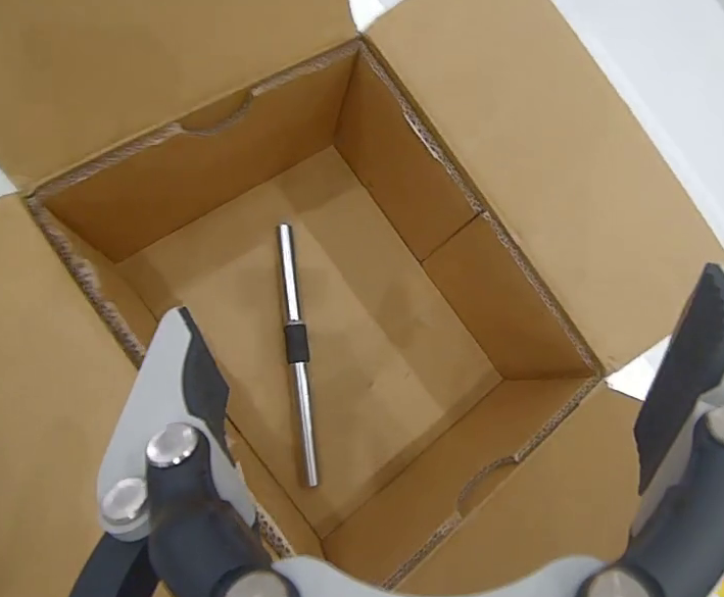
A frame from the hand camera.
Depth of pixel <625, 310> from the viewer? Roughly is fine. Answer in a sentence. That's 32 cm.
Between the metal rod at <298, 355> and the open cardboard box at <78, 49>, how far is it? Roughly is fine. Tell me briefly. Close to 27 cm.
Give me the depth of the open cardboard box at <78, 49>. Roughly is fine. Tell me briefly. 26 cm or so.
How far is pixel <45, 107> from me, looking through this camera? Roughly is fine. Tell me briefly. About 27 cm from the camera.
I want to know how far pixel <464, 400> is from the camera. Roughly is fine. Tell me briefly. Estimated at 47 cm.
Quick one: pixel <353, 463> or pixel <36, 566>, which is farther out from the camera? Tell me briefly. pixel <353, 463>
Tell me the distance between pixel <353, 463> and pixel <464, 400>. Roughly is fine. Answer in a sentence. I'd say 11 cm.
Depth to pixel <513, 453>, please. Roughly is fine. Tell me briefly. Maybe 33 cm.
